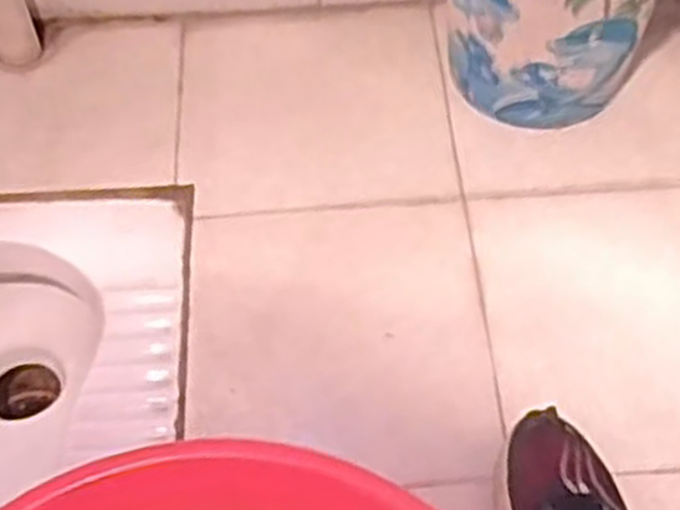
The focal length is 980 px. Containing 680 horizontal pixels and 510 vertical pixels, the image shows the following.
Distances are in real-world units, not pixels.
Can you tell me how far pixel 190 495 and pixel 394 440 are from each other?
24.0 cm

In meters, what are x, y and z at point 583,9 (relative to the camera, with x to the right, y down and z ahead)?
(0.234, -0.237, 0.938)

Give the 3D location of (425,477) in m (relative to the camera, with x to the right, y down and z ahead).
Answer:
(0.076, 0.199, 0.891)

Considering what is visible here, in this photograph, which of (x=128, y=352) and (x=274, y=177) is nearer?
(x=128, y=352)

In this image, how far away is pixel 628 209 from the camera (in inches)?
40.82

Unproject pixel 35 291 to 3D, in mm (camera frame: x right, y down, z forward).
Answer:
(-361, 43, 1153)

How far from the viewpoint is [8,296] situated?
1.14 meters

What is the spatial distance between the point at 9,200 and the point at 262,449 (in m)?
0.51

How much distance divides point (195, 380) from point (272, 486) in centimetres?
24.0

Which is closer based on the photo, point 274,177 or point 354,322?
point 354,322

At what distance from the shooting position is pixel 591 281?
0.97 metres

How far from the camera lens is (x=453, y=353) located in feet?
3.08

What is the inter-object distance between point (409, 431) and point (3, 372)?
523 mm

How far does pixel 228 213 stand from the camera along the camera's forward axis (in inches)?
41.30

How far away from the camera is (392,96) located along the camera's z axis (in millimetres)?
1132

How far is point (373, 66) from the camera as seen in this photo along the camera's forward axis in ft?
3.80

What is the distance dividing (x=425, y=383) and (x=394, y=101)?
0.36 meters

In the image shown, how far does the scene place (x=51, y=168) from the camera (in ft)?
3.56

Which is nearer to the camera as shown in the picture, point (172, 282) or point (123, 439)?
point (123, 439)

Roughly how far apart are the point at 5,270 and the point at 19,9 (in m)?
0.31

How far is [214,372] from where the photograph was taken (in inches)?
37.13
